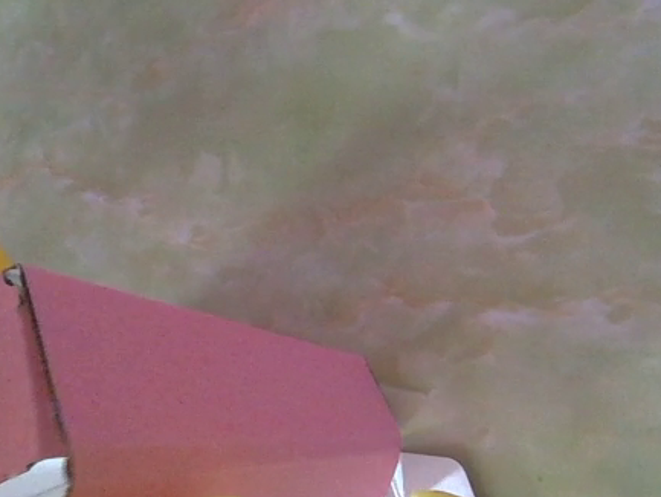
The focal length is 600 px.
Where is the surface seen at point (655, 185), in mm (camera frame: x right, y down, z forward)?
(91, -17, 168)

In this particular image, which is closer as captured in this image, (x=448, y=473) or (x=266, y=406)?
(x=266, y=406)

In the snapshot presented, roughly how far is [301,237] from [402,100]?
0.06 m

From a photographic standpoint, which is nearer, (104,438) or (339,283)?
(104,438)

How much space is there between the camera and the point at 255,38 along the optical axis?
0.775 ft

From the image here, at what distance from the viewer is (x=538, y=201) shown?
180 millimetres

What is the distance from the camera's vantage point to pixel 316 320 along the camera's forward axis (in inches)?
7.92

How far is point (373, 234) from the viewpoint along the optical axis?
199mm

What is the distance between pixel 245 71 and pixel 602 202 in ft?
0.46

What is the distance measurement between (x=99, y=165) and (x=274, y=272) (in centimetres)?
10.2

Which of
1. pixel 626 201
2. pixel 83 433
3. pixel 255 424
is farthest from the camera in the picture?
pixel 626 201

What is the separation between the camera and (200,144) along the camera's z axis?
0.24 metres

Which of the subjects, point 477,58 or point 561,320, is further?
point 477,58

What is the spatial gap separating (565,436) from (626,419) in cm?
1.6

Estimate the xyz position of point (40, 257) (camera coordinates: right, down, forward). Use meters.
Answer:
(-0.130, 0.004, 0.262)

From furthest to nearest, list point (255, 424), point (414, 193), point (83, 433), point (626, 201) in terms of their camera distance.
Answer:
point (414, 193), point (626, 201), point (255, 424), point (83, 433)

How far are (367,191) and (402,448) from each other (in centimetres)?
8.4

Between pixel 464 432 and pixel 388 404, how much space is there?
0.98 inches

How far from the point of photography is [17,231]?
27.1 cm

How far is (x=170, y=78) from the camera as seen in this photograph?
251 mm

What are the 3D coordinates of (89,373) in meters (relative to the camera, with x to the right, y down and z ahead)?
(-0.036, 0.018, 0.085)

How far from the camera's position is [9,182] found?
280mm

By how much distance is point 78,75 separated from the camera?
275mm
